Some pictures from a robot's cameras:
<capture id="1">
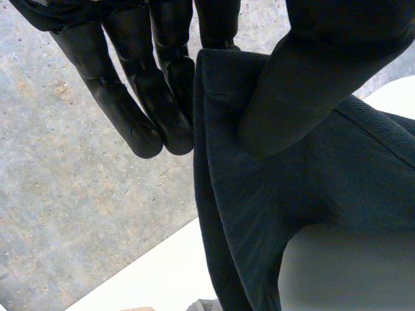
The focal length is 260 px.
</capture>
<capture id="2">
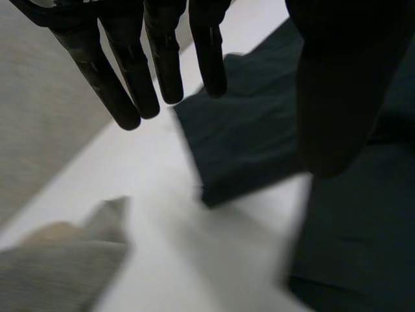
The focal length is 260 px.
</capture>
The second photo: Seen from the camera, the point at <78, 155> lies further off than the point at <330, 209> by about 375 mm.
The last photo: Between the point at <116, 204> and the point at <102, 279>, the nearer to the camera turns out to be the point at <102, 279>.
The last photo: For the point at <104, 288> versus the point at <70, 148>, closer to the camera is the point at <104, 288>.
